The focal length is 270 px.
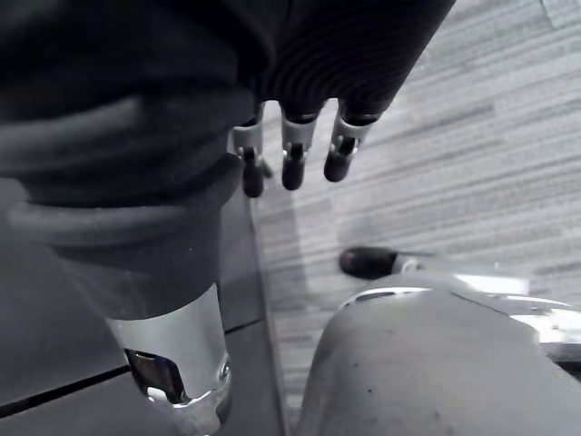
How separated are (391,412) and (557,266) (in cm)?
58.8

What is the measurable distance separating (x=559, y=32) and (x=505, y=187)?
0.959ft

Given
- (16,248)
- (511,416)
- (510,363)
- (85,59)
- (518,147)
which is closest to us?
(85,59)

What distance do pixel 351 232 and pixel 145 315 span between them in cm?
54.9

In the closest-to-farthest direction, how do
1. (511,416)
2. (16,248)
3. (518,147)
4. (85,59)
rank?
(85,59)
(511,416)
(16,248)
(518,147)

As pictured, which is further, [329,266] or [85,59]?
[329,266]

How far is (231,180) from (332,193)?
555 millimetres

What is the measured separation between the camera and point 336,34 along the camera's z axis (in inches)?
2.46

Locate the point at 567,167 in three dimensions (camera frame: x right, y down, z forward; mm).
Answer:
(485, -104, 457)

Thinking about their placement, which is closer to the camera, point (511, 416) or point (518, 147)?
point (511, 416)

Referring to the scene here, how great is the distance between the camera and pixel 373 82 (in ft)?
0.290

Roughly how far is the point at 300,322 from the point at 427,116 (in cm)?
49.7

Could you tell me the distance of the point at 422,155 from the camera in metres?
0.543

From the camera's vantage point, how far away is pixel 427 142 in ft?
1.775

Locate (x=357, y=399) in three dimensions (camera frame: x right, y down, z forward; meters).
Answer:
(0.022, 0.050, 0.081)

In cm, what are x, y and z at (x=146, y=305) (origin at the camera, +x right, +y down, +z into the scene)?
(-3.0, 1.7, 6.1)

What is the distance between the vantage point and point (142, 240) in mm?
53

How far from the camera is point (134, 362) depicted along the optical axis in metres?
0.069

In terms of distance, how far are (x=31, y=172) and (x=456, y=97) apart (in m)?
0.659

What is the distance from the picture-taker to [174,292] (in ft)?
0.207

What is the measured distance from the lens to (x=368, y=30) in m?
0.063

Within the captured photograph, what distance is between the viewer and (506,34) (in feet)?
1.645

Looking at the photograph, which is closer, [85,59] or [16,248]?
[85,59]
